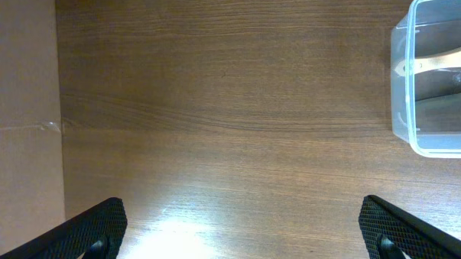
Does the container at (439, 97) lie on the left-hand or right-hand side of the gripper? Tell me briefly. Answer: Right for the container at (439, 97).
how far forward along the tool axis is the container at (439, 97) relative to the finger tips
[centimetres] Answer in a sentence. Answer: The container at (439, 97) is 26.7 cm ahead.
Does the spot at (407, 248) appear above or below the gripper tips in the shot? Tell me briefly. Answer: The spot at (407, 248) appears below the gripper tips in the shot.
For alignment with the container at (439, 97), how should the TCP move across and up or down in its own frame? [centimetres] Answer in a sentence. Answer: You'd move 28.3 cm to the right and 5.2 cm down.
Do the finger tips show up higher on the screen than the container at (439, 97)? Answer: No.
